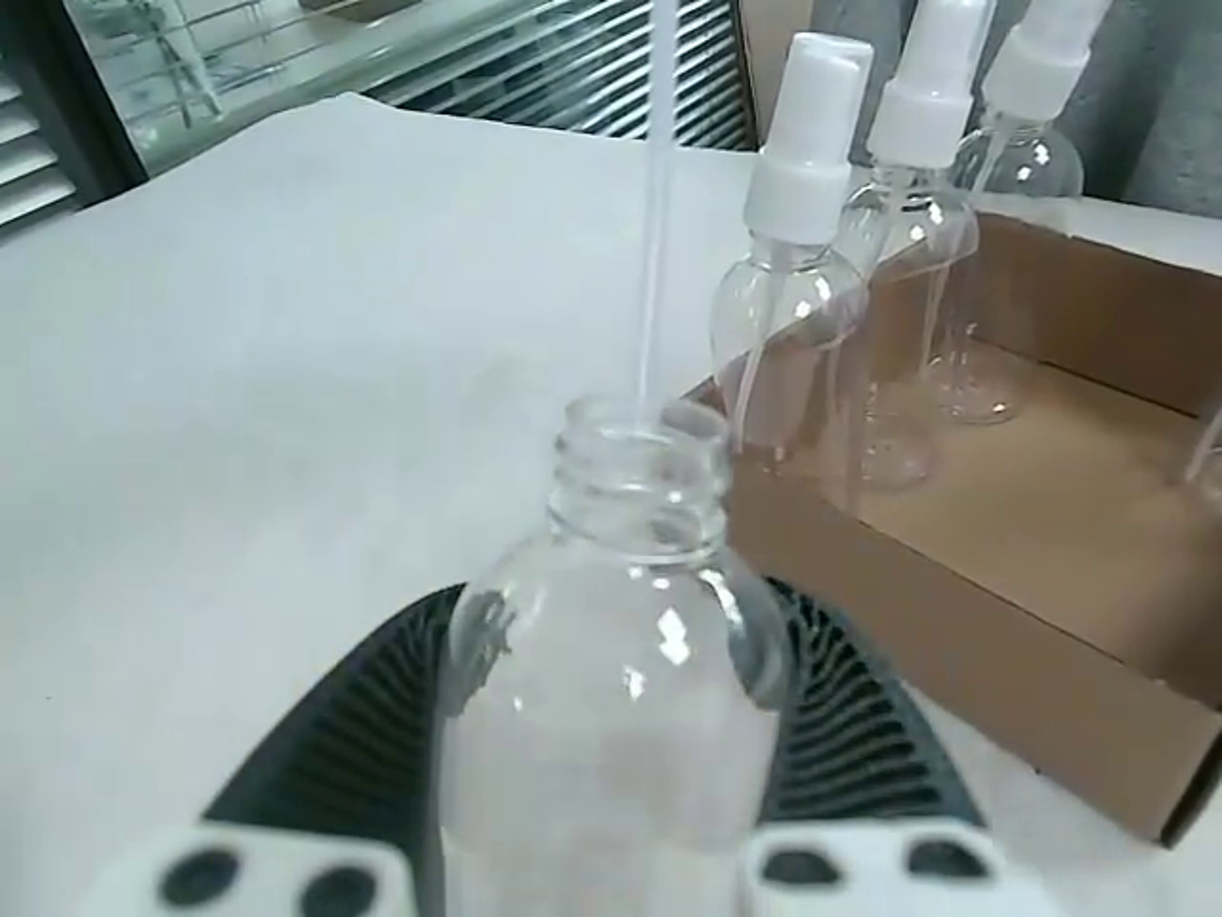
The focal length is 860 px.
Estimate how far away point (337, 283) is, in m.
0.490
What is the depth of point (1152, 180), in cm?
45.1
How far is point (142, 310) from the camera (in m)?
0.498
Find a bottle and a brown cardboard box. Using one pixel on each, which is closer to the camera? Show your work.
Bottle: pixel (791, 300), depth ≈ 21.7 cm
Brown cardboard box: pixel (1037, 587), depth ≈ 27.3 cm
Depths: 21.7 < 27.3
Answer: bottle
